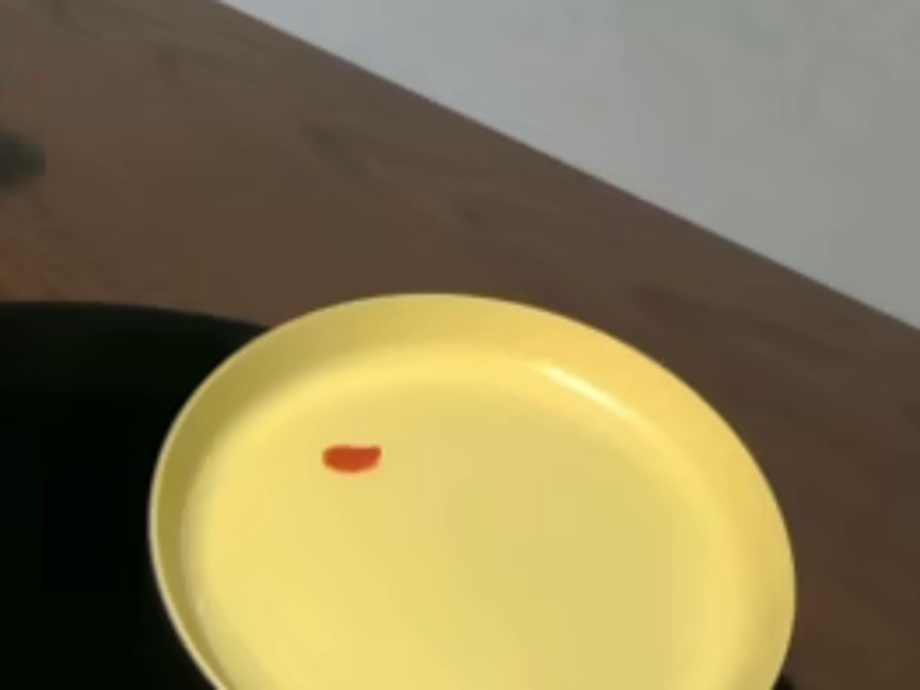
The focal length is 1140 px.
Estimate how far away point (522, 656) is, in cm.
31.0
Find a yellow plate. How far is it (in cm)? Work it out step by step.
Location: (480, 614)
Opposite edges: (153, 537), (792, 577)
Apparent span = sqrt((792 - 153)**2 + (577 - 537)**2) = 640 px
True span ~ 17.9 cm
Depth = focal length * true span / apparent span = 1140 * 17.9 / 640 = 31.9 cm
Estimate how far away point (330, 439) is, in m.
0.358
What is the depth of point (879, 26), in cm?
54.3
